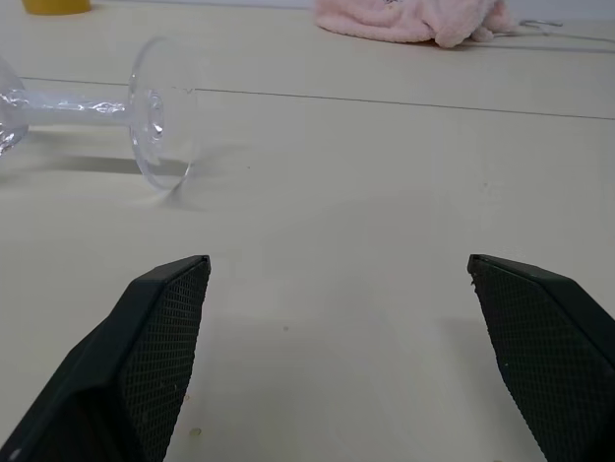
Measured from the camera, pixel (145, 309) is 6.7 cm away.
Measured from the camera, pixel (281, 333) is 13.0 cm away.
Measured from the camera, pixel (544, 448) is 7.1 cm away.
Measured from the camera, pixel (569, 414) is 6.6 cm away.
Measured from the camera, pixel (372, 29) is 46.4 cm away.
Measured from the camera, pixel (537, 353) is 7.4 cm away.
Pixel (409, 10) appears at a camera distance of 44.7 cm.
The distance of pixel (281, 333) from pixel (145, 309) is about 6.9 cm.
